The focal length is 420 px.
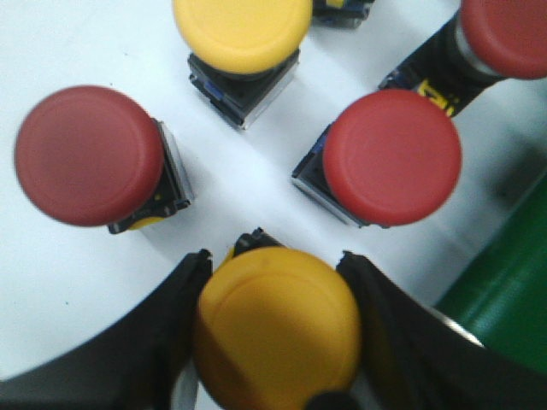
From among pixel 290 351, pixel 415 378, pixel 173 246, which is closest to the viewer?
pixel 415 378

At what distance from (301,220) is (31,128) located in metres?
0.112

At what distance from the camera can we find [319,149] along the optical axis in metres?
0.157

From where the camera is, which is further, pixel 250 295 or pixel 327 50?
pixel 327 50

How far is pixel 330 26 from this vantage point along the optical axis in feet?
0.631

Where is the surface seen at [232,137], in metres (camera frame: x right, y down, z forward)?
(-0.019, -0.022, 0.188)

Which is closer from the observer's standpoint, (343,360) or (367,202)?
(343,360)

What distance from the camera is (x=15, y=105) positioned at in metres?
0.185

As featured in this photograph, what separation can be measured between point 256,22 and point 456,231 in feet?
0.436

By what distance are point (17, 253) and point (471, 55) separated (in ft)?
0.620

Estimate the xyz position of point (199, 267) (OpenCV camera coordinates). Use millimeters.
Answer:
(-20, 22, 113)

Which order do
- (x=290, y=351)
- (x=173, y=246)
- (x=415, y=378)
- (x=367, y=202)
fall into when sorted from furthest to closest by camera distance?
(x=173, y=246) > (x=367, y=202) > (x=290, y=351) > (x=415, y=378)

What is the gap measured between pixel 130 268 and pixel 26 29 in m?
0.115

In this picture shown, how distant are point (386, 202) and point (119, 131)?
0.074 metres

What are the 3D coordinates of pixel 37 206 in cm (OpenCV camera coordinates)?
(-6.2, 0.5, 11.1)

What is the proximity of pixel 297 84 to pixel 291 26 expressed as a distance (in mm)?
77

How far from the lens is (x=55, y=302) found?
0.589ft

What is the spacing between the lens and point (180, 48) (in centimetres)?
18.9

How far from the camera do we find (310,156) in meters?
0.163

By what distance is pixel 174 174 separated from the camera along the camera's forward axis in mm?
155

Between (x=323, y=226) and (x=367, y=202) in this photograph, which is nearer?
(x=367, y=202)

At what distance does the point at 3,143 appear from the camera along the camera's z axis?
0.183 metres

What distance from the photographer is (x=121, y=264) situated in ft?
0.597
